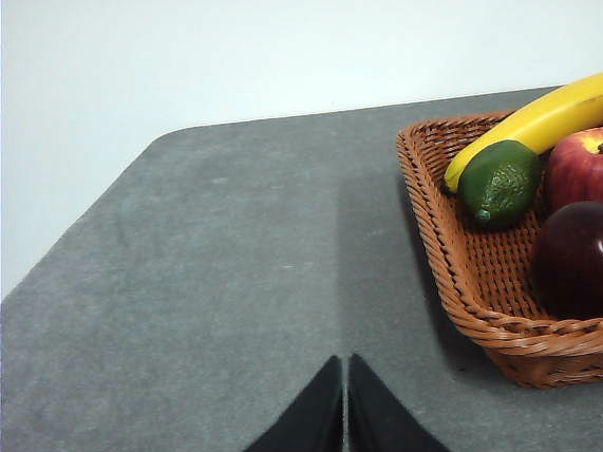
> Suppose one were moved onto the camera's line of sight to the other, both keeping their distances. Which of the plum or the yellow banana would do the blocking? Return JSON.
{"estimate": "the plum"}
> In a mirror-image copy of the picture, is the green avocado farther right than the red apple? Return JSON.
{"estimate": "yes"}
> Suppose the photo fades out column by column, beginning on the left. Is the green avocado gone before the middle of the picture? Return JSON.
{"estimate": "no"}
> In pixel coordinates where y counts downward from the top row, which of the green avocado or the yellow banana has the larger y value? Return JSON.
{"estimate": "the green avocado"}
> When the red apple is dragged toward the photo's centre, which side of it leads, right or left? Return JSON.
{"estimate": "left"}
